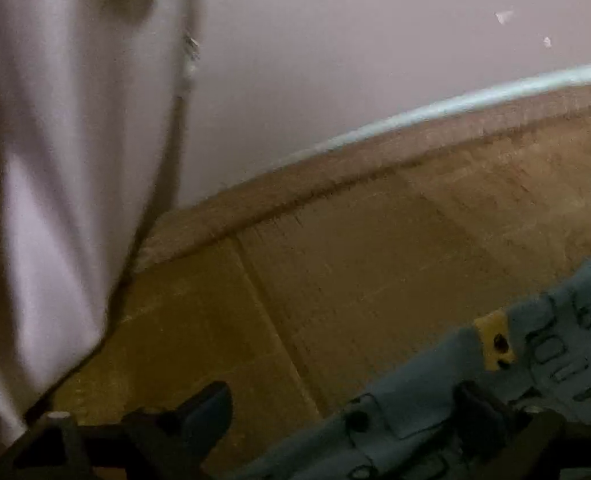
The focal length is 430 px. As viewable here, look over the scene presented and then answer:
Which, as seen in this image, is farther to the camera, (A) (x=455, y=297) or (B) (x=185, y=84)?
(B) (x=185, y=84)

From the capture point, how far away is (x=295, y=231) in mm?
257

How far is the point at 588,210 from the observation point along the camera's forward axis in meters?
0.230

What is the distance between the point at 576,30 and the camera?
359 millimetres

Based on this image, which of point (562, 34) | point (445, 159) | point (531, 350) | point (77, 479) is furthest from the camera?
point (562, 34)

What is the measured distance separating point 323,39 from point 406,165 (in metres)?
0.109

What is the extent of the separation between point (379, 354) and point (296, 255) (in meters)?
0.080

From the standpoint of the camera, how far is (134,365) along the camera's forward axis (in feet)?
0.672

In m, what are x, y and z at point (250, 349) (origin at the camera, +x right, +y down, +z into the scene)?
(-0.022, 0.052, 0.200)

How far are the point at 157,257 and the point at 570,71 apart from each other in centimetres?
45.9

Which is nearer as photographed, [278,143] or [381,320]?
[381,320]

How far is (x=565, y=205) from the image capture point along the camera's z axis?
236mm

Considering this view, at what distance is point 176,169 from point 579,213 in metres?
0.272

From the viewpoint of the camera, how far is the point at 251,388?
18.4cm

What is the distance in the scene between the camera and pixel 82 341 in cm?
20.0

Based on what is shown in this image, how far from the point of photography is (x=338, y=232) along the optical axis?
0.249 meters

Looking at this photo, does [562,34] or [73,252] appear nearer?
[73,252]

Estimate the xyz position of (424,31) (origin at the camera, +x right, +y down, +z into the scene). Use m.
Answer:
(0.099, -0.172, 0.308)

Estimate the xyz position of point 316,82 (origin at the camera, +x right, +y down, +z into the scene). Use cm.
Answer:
(1.3, -11.7, 30.1)

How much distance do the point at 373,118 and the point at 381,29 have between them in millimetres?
74

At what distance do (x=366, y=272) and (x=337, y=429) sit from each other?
0.102m

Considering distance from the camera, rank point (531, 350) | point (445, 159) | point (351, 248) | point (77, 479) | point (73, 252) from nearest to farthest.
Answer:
point (77, 479)
point (531, 350)
point (73, 252)
point (351, 248)
point (445, 159)

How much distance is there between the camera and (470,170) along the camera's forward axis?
0.275m
